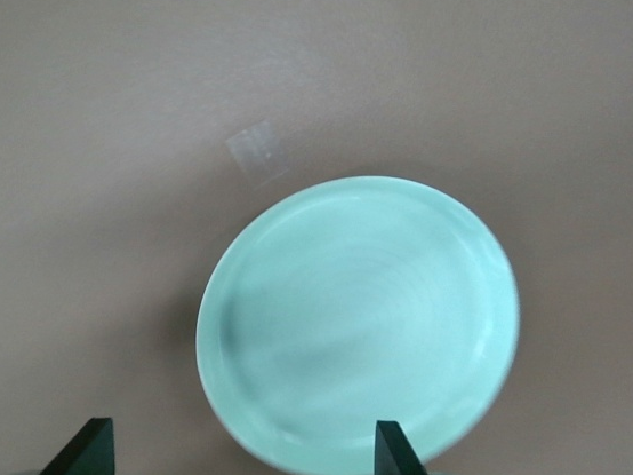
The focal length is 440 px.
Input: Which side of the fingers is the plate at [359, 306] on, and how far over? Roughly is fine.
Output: 6 cm right.
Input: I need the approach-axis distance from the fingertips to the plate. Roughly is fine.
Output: Roughly 10 cm.
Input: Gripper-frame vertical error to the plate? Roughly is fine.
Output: 3 cm up.
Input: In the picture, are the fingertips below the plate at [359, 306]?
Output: Yes.
